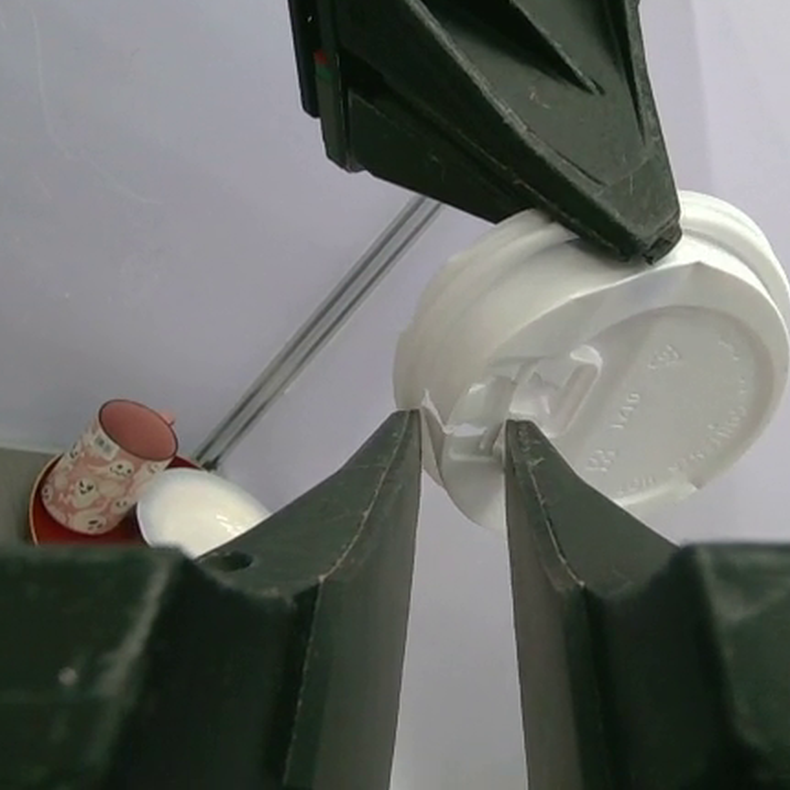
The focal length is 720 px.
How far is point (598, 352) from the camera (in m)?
0.136
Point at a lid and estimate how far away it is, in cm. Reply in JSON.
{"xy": [646, 367], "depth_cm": 14.1}
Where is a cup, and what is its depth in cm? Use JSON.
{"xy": [96, 479], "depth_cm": 69.8}
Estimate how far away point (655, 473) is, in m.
0.161
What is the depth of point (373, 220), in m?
0.908
